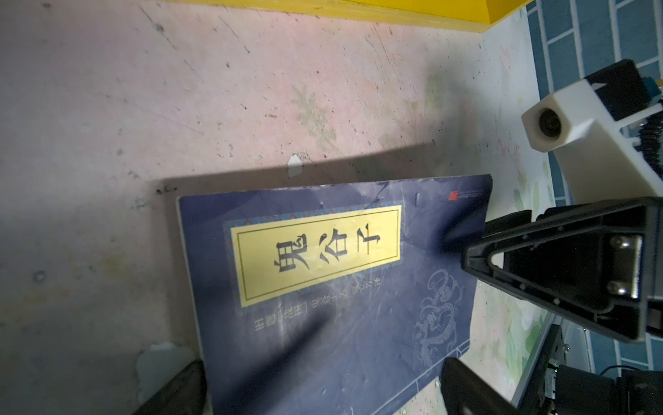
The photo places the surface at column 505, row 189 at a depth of 0.32 m.
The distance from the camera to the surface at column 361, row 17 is 0.17 m.
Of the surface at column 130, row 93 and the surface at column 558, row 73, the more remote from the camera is the surface at column 558, row 73.
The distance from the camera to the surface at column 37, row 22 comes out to 0.08 m.
